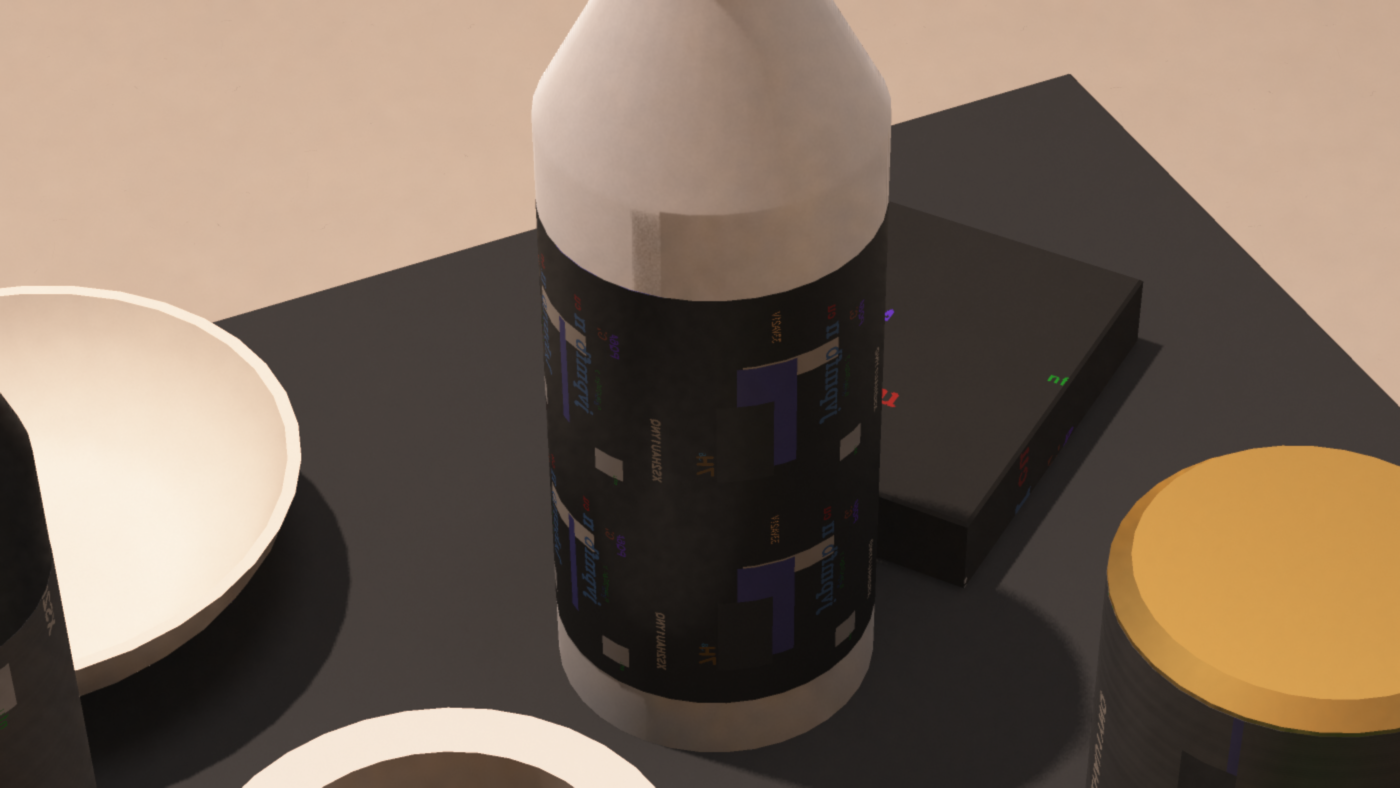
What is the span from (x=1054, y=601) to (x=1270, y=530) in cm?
14.8

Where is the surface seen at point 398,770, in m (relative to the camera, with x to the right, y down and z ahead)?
(-0.062, 0.077, 0.669)

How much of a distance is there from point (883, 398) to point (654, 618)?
106mm

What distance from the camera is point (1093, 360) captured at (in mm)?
774

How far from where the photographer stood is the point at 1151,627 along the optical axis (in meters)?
0.573

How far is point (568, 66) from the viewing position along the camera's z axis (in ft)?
2.036

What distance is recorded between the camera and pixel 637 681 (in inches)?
27.25

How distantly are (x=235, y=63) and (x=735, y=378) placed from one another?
1485 mm

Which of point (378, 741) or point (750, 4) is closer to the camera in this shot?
point (750, 4)

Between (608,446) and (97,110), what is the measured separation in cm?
143.8

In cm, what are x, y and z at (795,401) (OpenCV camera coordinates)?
(1.9, 0.1, 64.1)

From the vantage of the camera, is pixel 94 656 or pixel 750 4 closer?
pixel 750 4

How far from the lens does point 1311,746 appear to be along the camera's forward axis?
559mm

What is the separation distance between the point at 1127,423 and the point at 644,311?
19.4 cm

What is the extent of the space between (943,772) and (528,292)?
191 millimetres

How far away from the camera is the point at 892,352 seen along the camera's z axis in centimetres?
77.1

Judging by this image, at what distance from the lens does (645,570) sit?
670 millimetres

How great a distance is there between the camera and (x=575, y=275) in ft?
2.072

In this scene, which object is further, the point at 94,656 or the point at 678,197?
the point at 94,656

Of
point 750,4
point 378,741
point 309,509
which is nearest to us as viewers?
point 750,4

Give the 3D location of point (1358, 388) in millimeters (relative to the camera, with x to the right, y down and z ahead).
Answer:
(159, -1, 790)

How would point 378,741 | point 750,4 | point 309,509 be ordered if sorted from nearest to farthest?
point 750,4, point 378,741, point 309,509

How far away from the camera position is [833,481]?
0.663 meters
